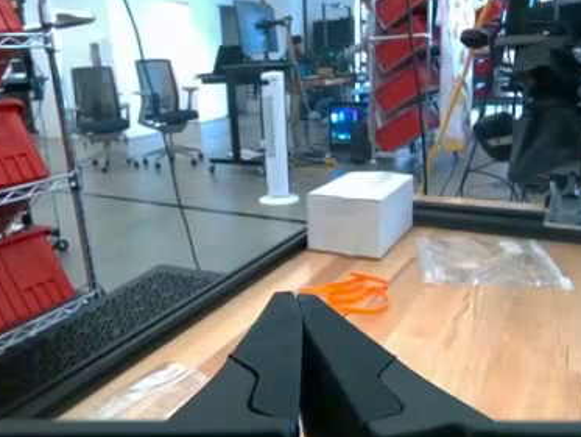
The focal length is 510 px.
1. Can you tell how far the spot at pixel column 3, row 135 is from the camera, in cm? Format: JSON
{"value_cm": 115.3}
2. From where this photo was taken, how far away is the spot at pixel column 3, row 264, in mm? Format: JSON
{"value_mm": 1195}
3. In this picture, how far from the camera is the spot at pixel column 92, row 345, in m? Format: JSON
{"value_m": 0.751}
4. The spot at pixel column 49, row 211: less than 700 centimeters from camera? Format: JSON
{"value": true}
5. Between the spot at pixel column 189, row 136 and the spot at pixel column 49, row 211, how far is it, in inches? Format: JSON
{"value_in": 77.9}
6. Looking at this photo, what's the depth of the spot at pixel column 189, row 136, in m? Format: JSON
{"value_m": 4.950}
